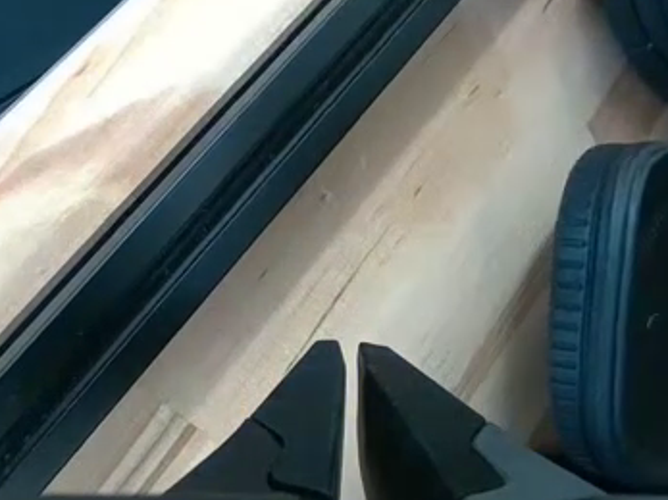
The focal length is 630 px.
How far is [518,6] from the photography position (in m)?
0.185

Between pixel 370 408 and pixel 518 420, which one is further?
pixel 518 420

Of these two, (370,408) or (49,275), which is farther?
(49,275)

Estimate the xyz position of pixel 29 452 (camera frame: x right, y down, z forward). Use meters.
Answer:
(-0.056, 0.038, 0.111)

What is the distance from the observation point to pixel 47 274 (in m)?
0.123

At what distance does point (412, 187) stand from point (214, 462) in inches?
4.69

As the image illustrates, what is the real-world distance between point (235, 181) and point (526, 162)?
0.337 feet

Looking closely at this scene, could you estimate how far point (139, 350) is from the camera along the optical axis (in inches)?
4.75

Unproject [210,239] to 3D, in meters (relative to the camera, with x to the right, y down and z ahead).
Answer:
(-0.025, -0.002, 0.125)

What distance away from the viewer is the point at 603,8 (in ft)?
0.669

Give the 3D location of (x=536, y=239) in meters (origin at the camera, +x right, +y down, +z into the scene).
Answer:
(0.063, -0.003, 0.198)

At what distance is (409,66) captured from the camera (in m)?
0.167

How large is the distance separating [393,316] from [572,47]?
104 mm

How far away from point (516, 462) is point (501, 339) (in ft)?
0.434

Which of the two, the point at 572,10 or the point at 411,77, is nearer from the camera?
the point at 411,77

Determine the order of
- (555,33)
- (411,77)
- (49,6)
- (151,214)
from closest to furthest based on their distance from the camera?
(151,214)
(411,77)
(555,33)
(49,6)

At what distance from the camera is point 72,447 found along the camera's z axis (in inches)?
4.58

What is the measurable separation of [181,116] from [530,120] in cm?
10.9

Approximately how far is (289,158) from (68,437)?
71 millimetres

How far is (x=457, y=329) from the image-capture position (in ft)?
0.603

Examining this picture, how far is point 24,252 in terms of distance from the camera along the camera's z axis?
121mm

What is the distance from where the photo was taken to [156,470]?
13.8cm

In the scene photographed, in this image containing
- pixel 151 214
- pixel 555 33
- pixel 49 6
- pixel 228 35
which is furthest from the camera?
pixel 49 6
